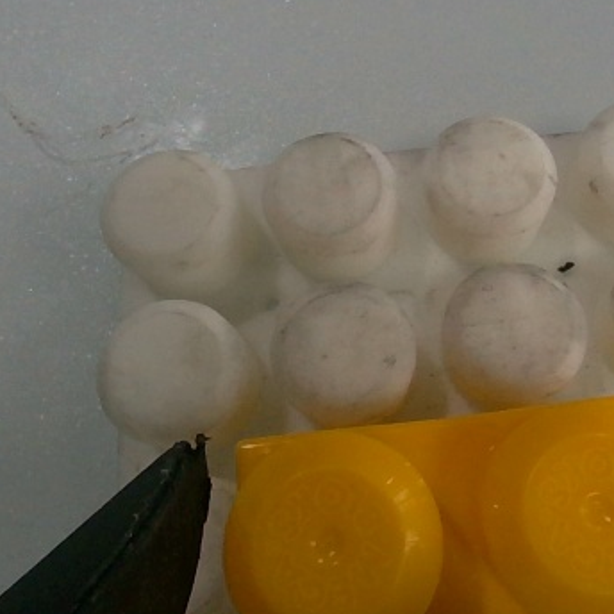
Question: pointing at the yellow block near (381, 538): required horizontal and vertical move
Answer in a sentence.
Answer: Translate 1.3 cm left and 0.3 cm down.

